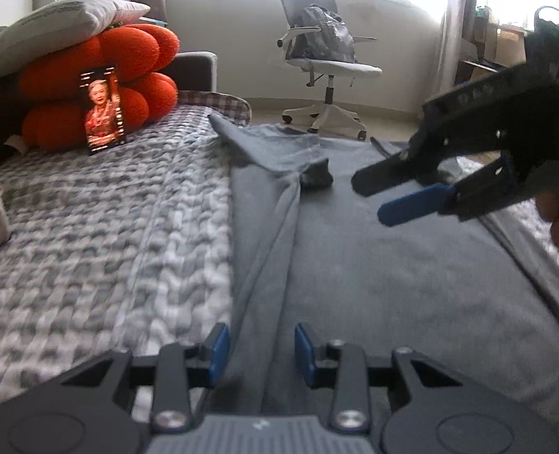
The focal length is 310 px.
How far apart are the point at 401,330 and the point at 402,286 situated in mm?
43

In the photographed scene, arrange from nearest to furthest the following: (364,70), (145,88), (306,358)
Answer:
(306,358) → (145,88) → (364,70)

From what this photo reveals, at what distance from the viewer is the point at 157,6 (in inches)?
65.11

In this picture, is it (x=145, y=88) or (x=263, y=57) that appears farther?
(x=263, y=57)

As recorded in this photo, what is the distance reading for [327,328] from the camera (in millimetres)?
181

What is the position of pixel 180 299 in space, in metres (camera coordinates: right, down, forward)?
(-0.069, 0.050, 0.203)

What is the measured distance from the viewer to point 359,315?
194 millimetres

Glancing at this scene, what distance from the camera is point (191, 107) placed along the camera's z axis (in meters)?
0.74

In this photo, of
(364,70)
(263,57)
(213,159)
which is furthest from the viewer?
(263,57)

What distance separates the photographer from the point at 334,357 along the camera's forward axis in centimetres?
10.4

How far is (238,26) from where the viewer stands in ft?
6.50

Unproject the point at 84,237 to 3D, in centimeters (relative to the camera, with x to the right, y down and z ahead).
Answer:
(-21.2, 0.6, 28.8)

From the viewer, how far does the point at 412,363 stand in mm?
85

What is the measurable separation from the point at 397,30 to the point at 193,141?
100.26 inches

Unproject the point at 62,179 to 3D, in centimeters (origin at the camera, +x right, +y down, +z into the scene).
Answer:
(-31.8, -8.0, 37.2)

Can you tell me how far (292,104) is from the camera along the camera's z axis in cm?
236.6

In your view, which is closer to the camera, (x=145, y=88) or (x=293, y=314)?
(x=293, y=314)

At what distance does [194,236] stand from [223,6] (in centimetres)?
235.8

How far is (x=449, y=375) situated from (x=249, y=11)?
99.48 inches

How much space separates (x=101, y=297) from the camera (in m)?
0.22

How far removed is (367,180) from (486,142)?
0.259 ft

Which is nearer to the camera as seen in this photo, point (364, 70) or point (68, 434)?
point (68, 434)

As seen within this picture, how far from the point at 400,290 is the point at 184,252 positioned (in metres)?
0.17
